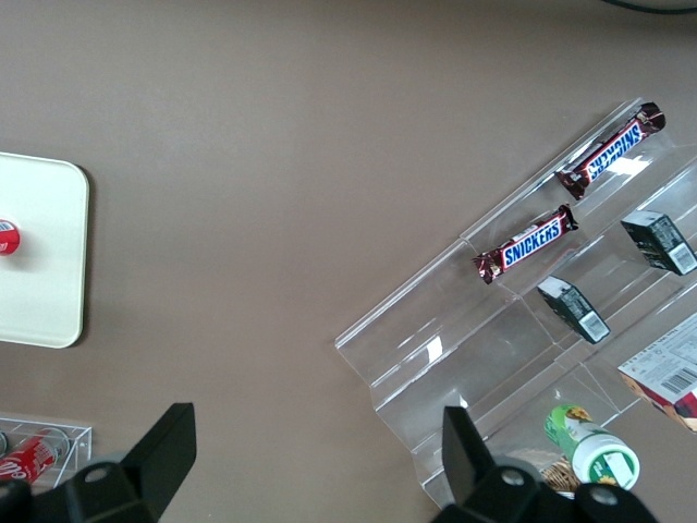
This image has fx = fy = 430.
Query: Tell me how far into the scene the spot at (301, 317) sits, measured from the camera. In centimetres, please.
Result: The spot at (301, 317) sits about 61.6 centimetres away.
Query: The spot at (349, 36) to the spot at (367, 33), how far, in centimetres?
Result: Estimated: 2.4 centimetres.
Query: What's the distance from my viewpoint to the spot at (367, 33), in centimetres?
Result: 56.4 centimetres from the camera.
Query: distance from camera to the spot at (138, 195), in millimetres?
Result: The camera is 599 millimetres from the spot at (138, 195).
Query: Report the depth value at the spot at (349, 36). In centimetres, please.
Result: Its depth is about 56.4 centimetres.
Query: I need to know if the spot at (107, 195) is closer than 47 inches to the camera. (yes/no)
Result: yes
